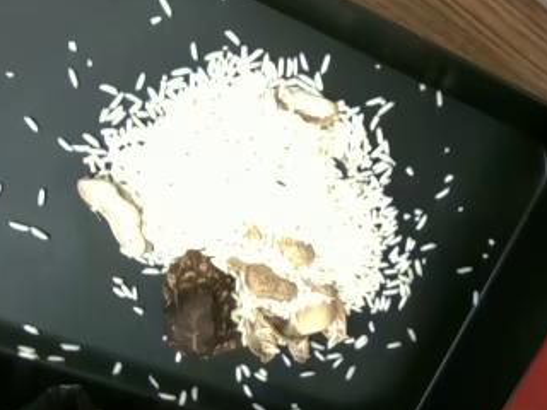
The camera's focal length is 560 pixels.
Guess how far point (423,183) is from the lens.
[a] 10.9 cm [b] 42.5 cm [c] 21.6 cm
[c] 21.6 cm
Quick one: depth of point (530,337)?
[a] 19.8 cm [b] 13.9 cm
[a] 19.8 cm
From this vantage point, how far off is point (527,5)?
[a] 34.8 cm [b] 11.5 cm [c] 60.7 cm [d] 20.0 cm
[d] 20.0 cm
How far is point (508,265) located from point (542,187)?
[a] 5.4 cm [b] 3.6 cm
[b] 3.6 cm
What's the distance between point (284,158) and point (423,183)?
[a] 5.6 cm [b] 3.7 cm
[a] 5.6 cm
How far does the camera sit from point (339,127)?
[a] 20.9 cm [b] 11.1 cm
[a] 20.9 cm
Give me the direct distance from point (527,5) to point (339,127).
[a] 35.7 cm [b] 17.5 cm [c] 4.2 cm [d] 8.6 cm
[d] 8.6 cm
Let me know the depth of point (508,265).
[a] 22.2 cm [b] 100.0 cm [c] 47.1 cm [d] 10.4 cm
[a] 22.2 cm
